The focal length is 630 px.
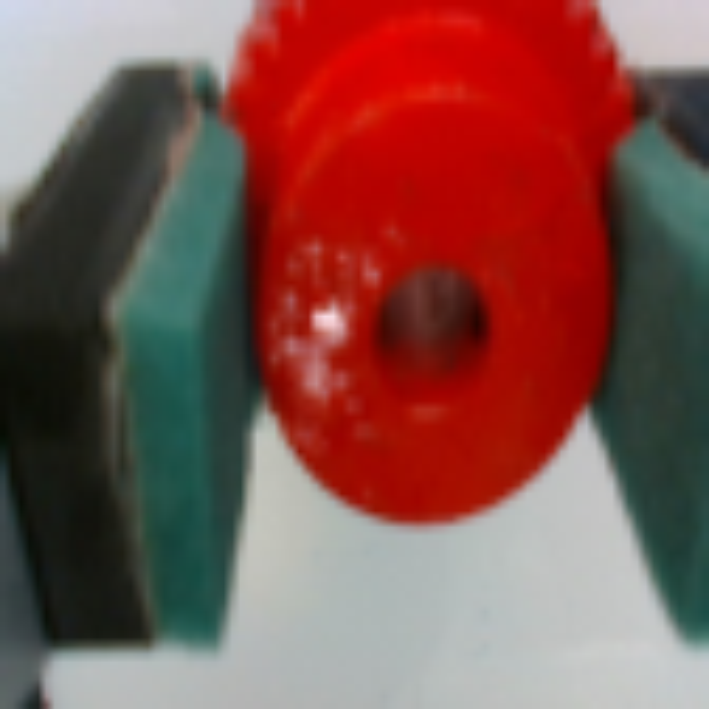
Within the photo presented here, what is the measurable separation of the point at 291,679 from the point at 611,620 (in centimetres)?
16.7

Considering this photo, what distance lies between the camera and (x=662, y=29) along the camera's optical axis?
230mm

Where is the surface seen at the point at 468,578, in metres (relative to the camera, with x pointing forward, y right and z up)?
(0.281, 0.051, -0.103)

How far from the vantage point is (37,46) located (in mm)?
249

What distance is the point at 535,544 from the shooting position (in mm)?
276

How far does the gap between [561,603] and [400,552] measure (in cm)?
8.9

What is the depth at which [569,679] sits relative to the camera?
31.0 cm

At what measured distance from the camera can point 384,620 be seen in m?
0.287

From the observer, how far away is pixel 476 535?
273mm

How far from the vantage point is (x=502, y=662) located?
301 mm

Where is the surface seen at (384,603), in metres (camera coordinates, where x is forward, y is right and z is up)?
(0.284, 0.012, -0.116)

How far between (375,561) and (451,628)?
58mm

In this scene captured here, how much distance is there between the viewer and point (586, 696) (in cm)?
31.8

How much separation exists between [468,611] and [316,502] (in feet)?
0.316
